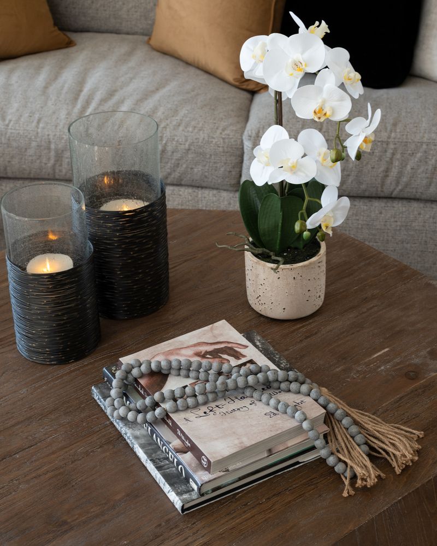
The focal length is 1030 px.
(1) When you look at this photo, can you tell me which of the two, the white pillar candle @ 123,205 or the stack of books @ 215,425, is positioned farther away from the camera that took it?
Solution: the white pillar candle
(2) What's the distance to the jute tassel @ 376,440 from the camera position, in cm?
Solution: about 135.4 centimeters
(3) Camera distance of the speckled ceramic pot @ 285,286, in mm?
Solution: about 1558 millimeters
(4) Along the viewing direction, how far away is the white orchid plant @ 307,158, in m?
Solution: about 1.414 meters
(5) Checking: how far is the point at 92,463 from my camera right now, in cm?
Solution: about 134.2 centimeters
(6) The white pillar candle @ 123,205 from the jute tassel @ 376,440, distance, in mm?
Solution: about 527 millimeters
